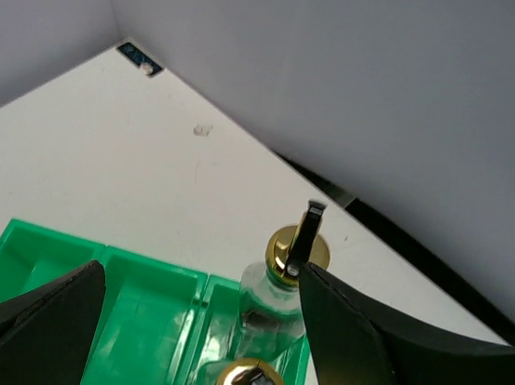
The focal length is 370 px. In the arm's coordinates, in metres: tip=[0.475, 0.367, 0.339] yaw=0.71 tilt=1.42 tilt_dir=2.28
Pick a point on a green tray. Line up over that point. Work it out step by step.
Green tray: at (168, 315)
Where the gripper would land: (204, 380)
Gap right in the picture ≈ -0.047 m
Gap up in the picture ≈ 0.074 m
Picture right, in the arm's axes = (cos(yaw), sin(yaw)) = (cos(0.71), sin(0.71)) = (0.758, 0.652)
Picture up, in the arm's axes = (-sin(yaw), cos(yaw)) = (-0.652, 0.758)
Move = gap right × picture right + gap up × picture up = -0.047 × (0.758, 0.652) + 0.074 × (-0.652, 0.758) = (-0.084, 0.025) m
New position = tip + move = (0.475, 0.367) + (-0.084, 0.025) = (0.391, 0.392) m
Length of the move = √((-0.084)² + 0.025²) = 0.088 m
Already lined up (within 0.02 m)? 0.088 ≥ 0.02, so no
